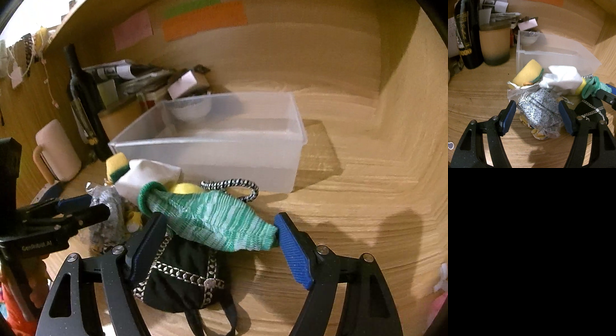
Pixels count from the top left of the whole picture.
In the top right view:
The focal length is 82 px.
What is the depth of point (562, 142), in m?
0.110
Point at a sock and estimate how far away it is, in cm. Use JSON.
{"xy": [592, 87], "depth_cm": 14.9}
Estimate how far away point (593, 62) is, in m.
0.191
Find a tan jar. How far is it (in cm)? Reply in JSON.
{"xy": [495, 44], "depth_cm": 16.0}
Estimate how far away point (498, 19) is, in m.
0.178
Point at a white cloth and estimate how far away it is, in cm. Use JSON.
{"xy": [563, 77], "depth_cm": 12.8}
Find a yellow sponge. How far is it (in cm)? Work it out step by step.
Pixel: (528, 72)
Edges: (520, 86), (540, 65)
Span in the image = sqrt((540 - 520)^2 + (86 - 65)^2) = 29 px
True span: about 5.0 cm
Distance from the camera = focal length * true span / span in the image = 82 * 5.0 / 29 = 14.1 cm
